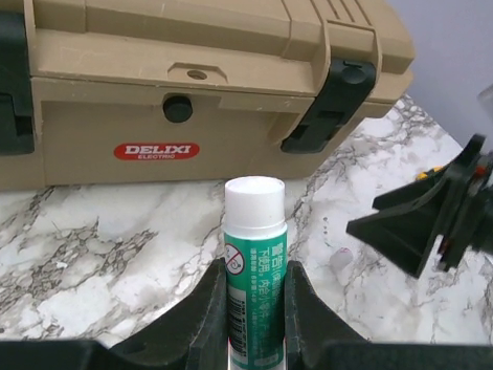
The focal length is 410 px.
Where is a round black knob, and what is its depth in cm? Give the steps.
Position in the image: (178, 109)
Opposite edges: (163, 109), (193, 109)
Apparent size = 193 - 163 = 30 px
Actual size ≈ 2.3 cm
Distance from the camera = focal length × actual size / apparent size = 410 × 2.3 / 30 = 31.4 cm
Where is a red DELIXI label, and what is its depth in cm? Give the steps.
Position in the image: (148, 151)
Opposite edges: (114, 151), (199, 151)
Apparent size = 199 - 114 = 85 px
Actual size ≈ 7.8 cm
Distance from the camera = focal length × actual size / apparent size = 410 × 7.8 / 85 = 37.6 cm
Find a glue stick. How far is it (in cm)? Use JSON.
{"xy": [255, 226], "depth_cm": 11.8}
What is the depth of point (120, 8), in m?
0.252
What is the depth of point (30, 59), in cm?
23.2
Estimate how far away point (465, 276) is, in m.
0.573
